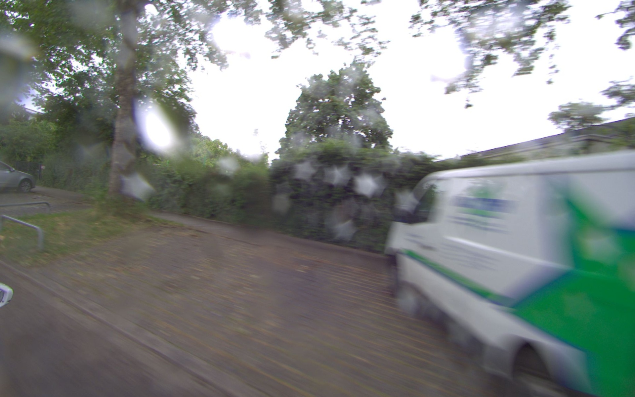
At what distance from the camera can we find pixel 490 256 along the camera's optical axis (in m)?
2.74

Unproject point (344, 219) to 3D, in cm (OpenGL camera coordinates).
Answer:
(73, -32, -934)

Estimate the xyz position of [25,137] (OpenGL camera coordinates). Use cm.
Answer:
(-2142, 495, -2384)

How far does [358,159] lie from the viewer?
368 inches

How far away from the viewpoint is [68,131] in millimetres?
16447

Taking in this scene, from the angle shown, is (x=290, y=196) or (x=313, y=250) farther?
(x=290, y=196)

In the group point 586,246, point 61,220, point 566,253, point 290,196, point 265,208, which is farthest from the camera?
point 265,208

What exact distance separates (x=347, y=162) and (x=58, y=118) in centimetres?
1764

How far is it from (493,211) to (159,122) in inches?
764

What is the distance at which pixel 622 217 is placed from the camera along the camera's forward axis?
1713mm

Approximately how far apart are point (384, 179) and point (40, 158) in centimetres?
2762

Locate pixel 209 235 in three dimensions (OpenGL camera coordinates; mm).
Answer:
(-2957, -735, -8832)

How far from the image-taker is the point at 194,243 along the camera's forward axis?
7.65 meters

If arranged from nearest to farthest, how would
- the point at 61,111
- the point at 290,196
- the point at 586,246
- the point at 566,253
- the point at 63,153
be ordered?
the point at 586,246, the point at 566,253, the point at 290,196, the point at 61,111, the point at 63,153

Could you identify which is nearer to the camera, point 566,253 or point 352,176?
point 566,253

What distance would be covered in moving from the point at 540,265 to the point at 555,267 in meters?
0.11

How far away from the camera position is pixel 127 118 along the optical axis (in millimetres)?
8648

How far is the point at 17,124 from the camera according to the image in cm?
2673

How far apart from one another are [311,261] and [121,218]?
5410 mm

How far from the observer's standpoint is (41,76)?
19067 millimetres

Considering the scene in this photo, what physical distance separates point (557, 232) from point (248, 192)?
33.9 feet

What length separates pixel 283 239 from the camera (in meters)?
9.39

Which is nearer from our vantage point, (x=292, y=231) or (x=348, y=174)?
(x=348, y=174)
